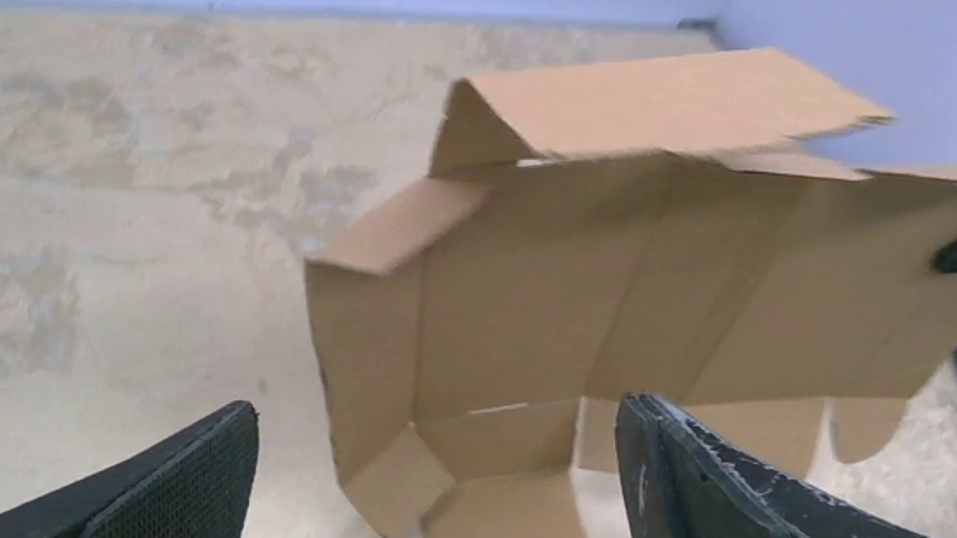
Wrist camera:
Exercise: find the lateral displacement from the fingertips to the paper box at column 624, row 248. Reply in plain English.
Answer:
Relative to the jaws, the side-to-side position of the paper box is 0.058m right.
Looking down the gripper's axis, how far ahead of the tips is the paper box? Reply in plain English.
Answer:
Along where the gripper points, the separation between its tips and the paper box is 0.106m.
